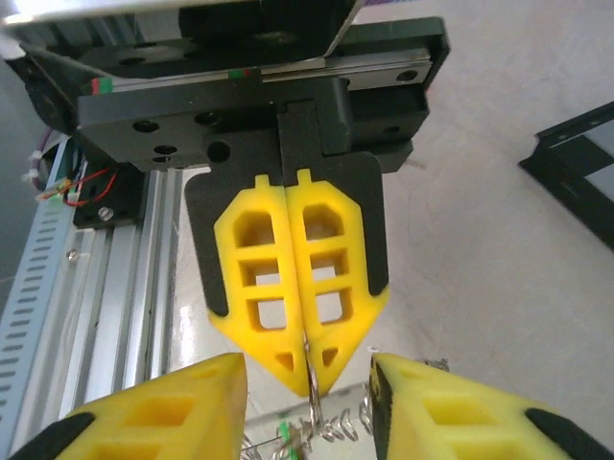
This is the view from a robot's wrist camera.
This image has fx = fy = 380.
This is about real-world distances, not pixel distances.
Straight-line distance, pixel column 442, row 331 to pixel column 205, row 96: 27.4 cm.
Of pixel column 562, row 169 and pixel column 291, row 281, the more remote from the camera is pixel column 562, row 169.
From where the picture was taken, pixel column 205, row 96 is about 9.7 cm away.
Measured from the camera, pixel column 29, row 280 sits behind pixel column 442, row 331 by 5.0 cm.
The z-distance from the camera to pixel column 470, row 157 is 40.0 cm.
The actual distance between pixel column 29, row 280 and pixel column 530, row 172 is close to 50.1 cm.
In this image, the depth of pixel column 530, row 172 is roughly 37.9 cm.
